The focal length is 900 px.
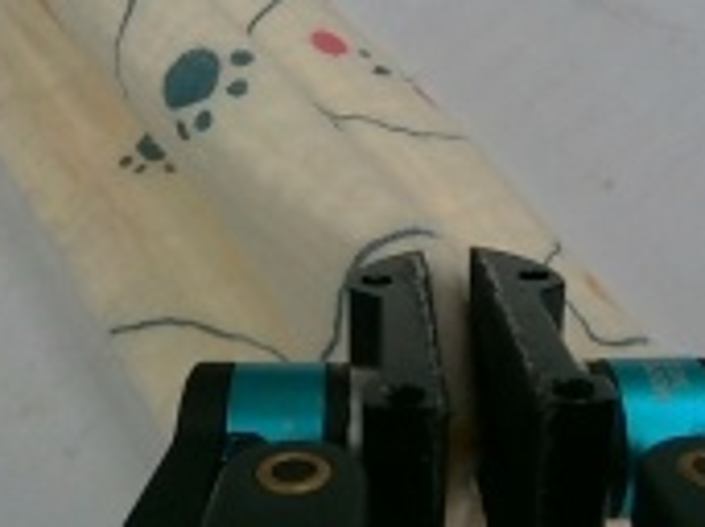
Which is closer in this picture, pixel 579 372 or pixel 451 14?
pixel 579 372

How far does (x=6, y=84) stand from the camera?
21.2cm

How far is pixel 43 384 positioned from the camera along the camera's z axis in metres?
0.173

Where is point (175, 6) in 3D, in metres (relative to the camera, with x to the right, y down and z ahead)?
(-0.036, -0.052, 0.183)

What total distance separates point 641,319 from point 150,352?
8.9cm

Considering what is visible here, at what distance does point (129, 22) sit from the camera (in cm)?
18.8

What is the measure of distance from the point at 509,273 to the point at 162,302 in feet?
0.295

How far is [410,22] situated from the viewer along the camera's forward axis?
202 mm

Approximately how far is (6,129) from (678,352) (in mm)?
151

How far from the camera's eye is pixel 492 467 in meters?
0.093

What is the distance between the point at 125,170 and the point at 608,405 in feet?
0.457

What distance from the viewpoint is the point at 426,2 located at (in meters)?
0.204

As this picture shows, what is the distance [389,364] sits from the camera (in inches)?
3.26

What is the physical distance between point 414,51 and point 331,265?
0.087 meters

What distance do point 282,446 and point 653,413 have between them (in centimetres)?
3.4

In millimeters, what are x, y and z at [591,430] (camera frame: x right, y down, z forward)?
(20, 14, 75)

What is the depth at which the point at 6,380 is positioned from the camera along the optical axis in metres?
0.176

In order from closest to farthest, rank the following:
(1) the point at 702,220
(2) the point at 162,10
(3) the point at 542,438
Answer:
(3) the point at 542,438, (1) the point at 702,220, (2) the point at 162,10

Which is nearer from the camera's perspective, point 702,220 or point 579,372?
point 579,372

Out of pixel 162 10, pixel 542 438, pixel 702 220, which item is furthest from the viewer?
pixel 162 10

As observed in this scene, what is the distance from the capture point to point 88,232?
0.608 feet

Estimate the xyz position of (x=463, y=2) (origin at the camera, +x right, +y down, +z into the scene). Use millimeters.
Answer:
(25, -58, 201)

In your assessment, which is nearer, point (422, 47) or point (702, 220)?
point (702, 220)
